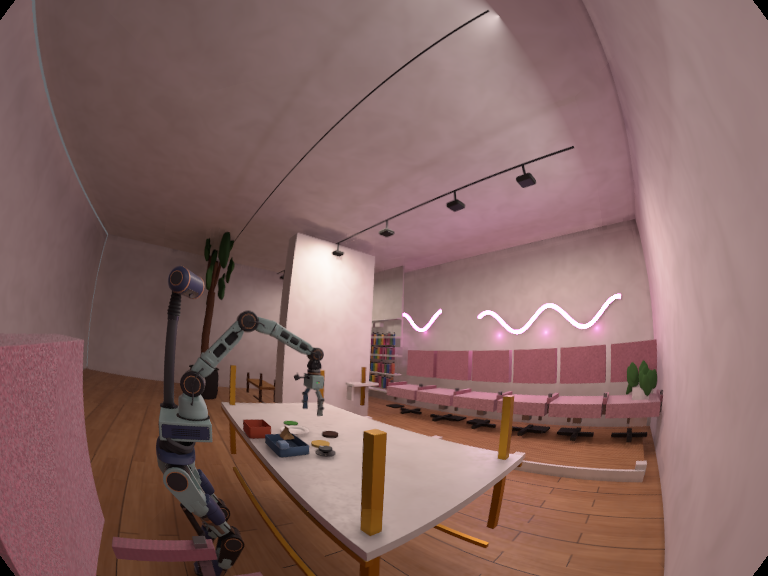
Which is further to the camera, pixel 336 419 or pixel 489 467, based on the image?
pixel 336 419

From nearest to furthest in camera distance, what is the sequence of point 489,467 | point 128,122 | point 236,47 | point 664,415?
point 489,467, point 236,47, point 664,415, point 128,122

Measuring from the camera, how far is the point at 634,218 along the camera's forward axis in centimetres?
338.7

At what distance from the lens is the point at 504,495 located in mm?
1901

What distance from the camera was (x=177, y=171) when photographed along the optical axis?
2.925 m

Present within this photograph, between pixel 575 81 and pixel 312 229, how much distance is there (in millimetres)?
4579

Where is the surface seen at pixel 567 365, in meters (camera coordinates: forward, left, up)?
(3.349, -2.631, -1.111)

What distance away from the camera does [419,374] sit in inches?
213.43

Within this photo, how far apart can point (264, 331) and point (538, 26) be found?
101.37 inches

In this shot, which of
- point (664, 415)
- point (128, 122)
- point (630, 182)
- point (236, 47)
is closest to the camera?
point (236, 47)

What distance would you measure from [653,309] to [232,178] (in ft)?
21.028

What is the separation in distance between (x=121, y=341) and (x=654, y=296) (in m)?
10.554

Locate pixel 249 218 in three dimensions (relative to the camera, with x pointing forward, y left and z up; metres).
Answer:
(4.501, 2.379, 1.229)

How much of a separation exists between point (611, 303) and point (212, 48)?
6.021m

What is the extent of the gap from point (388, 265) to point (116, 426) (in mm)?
6431

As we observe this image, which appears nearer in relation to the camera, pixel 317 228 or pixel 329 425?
pixel 329 425

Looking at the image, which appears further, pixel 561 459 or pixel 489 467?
pixel 561 459

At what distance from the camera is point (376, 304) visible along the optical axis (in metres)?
7.434

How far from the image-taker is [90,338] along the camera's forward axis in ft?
13.510

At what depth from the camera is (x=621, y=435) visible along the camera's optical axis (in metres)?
2.319

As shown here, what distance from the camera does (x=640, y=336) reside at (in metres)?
3.133

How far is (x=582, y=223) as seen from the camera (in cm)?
393.0

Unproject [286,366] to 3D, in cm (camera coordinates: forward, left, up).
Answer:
(406.5, 150.5, -121.2)
